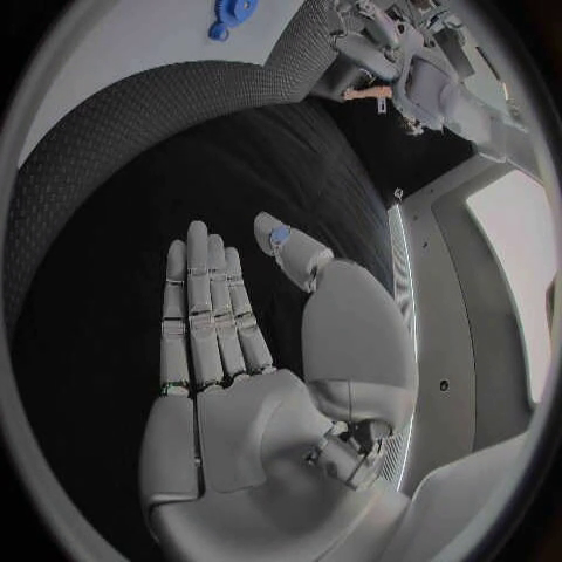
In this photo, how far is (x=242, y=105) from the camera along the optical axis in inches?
10.98

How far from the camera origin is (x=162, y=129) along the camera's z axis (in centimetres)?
15.6

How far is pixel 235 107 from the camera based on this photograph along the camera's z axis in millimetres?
264
